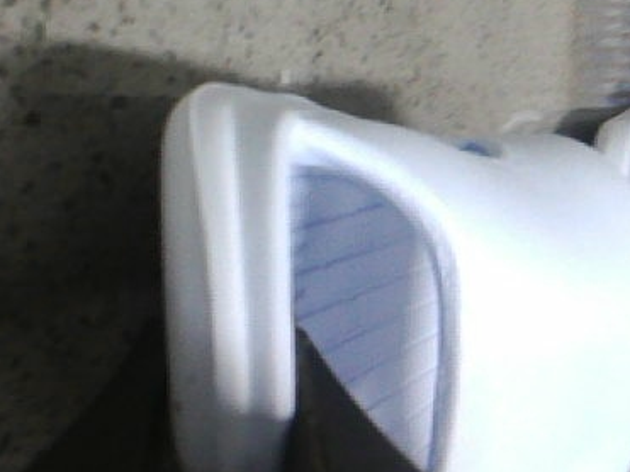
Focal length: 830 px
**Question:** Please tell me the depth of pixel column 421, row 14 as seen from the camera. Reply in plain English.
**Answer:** Pixel column 421, row 14 is at a depth of 23 centimeters.

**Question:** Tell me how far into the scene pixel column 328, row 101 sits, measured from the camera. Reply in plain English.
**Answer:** Along the camera's viewing axis, pixel column 328, row 101 is 19 centimeters out.

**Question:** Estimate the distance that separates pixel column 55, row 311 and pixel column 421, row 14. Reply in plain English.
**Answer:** Straight-line distance, pixel column 55, row 311 to pixel column 421, row 14: 15 centimeters.

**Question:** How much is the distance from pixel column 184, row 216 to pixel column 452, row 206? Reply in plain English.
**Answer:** The direct distance between pixel column 184, row 216 and pixel column 452, row 206 works out to 6 centimeters.

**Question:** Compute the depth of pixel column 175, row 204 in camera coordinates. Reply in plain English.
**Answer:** The depth of pixel column 175, row 204 is 11 centimeters.

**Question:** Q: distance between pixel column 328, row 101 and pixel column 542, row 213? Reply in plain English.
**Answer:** The distance of pixel column 328, row 101 from pixel column 542, row 213 is about 5 centimeters.

